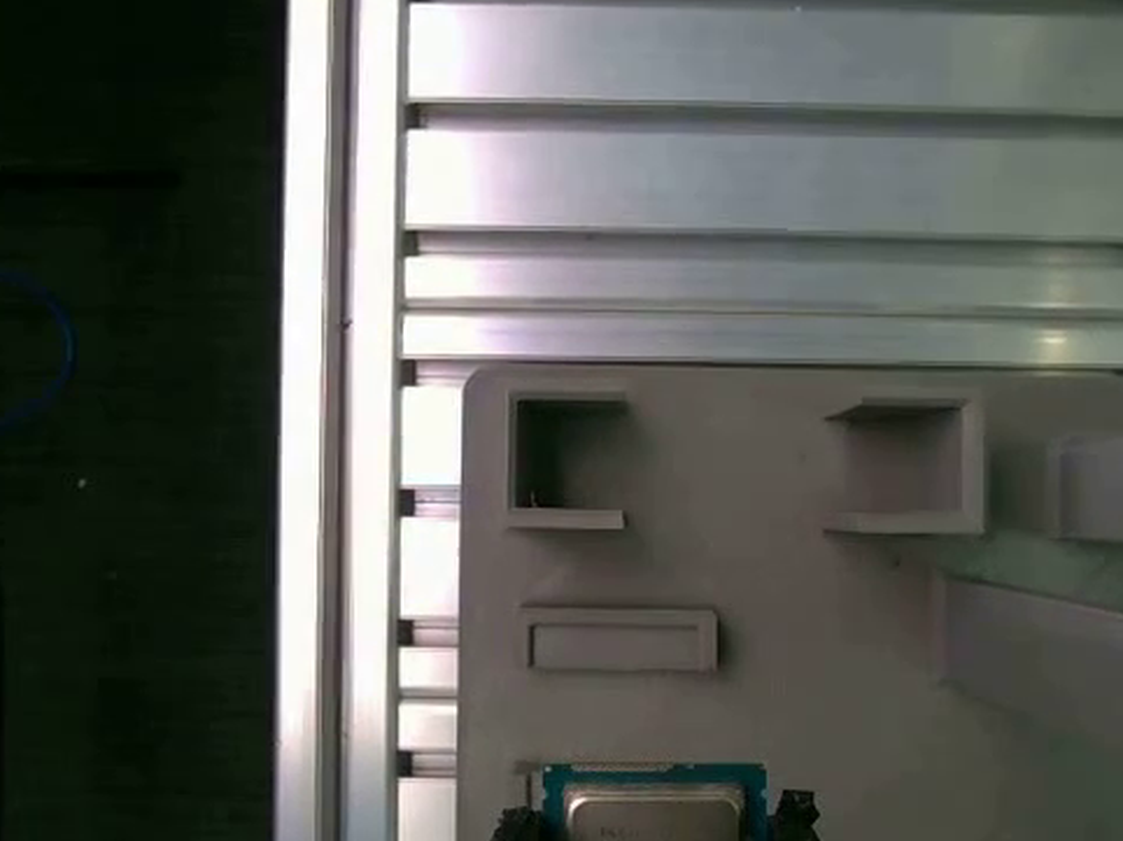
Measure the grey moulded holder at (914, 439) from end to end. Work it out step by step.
True size ~ 3.9 cm
Endpoints: (905, 390), (905, 534)
Size in pixels = 534 - 390 = 144 px
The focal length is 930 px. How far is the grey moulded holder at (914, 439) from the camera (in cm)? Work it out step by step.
Distance from the camera = focal length * true size / size in pixels = 930 * 3.9 / 144 = 25.2 cm
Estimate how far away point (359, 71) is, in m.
0.286
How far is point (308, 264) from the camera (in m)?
0.282
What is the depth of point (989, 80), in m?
0.286
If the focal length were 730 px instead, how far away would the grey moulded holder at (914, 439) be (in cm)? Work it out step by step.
Distance from the camera = focal length * true size / size in pixels = 730 * 3.9 / 144 = 19.8 cm
